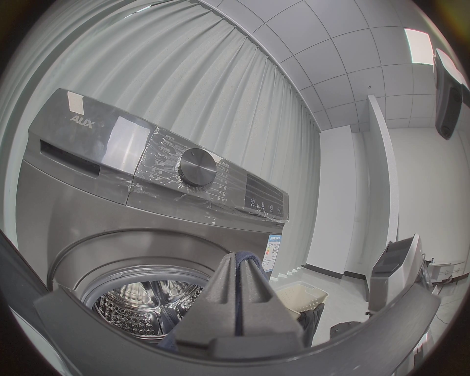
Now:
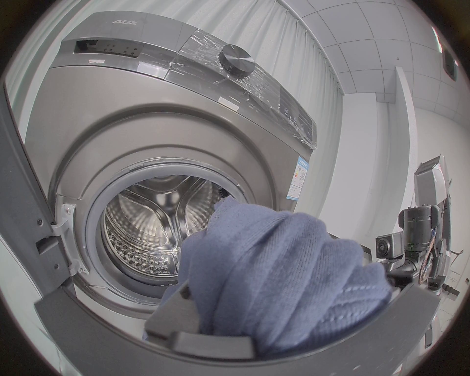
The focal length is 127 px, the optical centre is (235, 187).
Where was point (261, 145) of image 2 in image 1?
[226, 242]
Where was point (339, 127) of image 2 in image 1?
[319, 163]
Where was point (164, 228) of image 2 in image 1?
[147, 289]
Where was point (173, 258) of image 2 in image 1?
[156, 316]
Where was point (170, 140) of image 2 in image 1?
[141, 253]
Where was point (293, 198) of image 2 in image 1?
[267, 271]
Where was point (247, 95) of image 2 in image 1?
[209, 203]
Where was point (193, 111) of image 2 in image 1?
[157, 230]
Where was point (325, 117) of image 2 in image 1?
[304, 158]
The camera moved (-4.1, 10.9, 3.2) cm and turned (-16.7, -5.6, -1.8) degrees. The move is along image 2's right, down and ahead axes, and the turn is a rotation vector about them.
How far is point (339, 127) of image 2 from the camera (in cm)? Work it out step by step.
Match in image 1: (319, 163)
Lens distortion: too large to triangulate
Depth by eye ≈ 177.2 cm
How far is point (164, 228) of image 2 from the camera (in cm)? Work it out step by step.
Match in image 1: (147, 289)
Lens distortion: too large to triangulate
Depth by eye ≈ 44.9 cm
